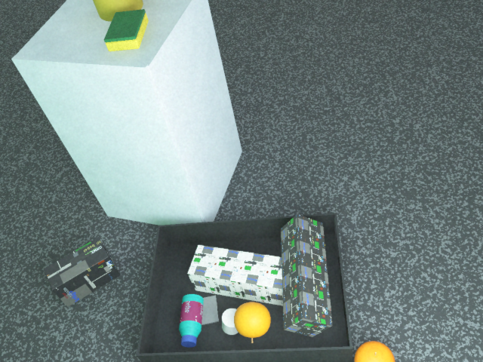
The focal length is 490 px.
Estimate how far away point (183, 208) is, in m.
1.119
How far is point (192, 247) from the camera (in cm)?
115.1
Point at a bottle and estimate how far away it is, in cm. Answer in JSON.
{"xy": [191, 319], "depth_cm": 98.2}
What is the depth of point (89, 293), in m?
1.116
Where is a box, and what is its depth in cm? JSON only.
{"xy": [81, 272], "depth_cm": 106.1}
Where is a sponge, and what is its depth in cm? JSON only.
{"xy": [126, 30], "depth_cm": 84.8}
